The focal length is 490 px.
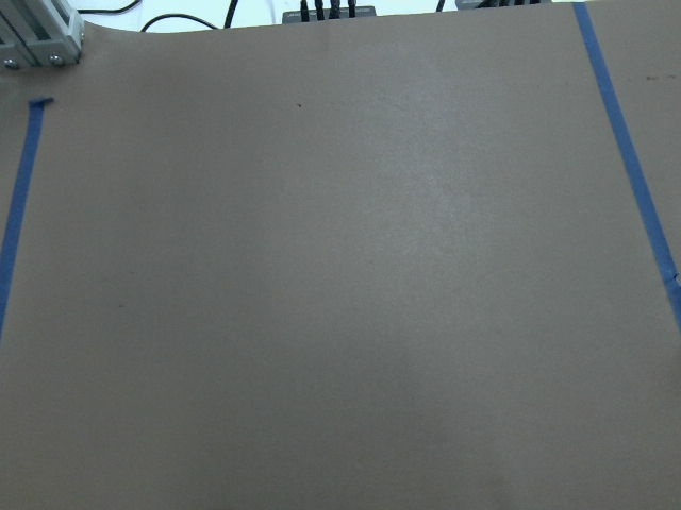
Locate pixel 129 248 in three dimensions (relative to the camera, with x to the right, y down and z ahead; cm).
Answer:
(-13.2, -0.3, 30.6)

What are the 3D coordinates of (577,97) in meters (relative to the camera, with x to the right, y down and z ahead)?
(0.164, -0.109, 0.342)

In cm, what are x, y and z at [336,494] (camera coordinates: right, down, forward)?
(-0.3, 12.3, 25.0)

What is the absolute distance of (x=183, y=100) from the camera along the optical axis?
35.0 centimetres

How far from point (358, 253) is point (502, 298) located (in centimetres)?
8.9

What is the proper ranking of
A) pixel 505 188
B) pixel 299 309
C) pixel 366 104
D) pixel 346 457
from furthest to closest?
1. pixel 366 104
2. pixel 505 188
3. pixel 299 309
4. pixel 346 457

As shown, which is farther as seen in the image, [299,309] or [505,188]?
[505,188]

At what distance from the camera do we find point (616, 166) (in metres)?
0.320

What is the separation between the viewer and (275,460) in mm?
257

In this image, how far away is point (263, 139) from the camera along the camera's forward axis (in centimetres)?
33.5

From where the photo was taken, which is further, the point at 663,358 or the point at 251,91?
the point at 251,91

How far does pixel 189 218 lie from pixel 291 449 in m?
0.154

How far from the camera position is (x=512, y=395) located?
267 millimetres

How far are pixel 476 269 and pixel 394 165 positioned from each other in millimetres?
87

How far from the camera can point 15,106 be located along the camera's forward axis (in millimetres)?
351

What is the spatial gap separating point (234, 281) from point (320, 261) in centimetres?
5.3

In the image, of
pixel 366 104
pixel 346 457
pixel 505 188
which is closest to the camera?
pixel 346 457

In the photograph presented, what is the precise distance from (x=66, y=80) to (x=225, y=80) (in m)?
0.117

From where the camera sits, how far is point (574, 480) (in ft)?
0.820

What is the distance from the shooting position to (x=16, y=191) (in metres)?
0.324

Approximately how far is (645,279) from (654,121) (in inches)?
4.66

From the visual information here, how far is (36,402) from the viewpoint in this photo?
27.1 centimetres

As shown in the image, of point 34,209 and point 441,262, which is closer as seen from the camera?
point 441,262
